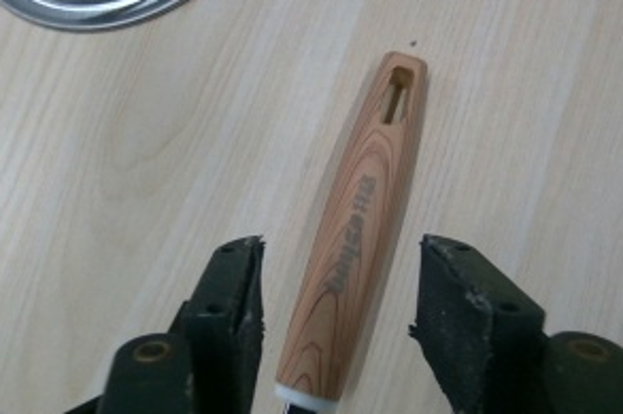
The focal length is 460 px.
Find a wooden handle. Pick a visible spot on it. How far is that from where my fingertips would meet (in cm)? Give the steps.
Where the fingertips would meet: pixel (343, 270), depth ≈ 11.4 cm
Wooden handle: pixel (349, 251), depth ≈ 14.4 cm
Ahead = object depth − fingertip depth = 14.4 − 11.4 = 3.0 cm
Right of the fingertips ≈ 0.5 cm
Down from the fingertips ≈ -0.4 cm
Total distance = √(ahead² + right² + down²) = √(3.0² + 0.5² + (-0.4)²) = 3.1 cm
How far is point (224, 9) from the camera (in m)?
0.186
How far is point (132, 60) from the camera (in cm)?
18.7
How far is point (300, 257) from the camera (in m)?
0.166
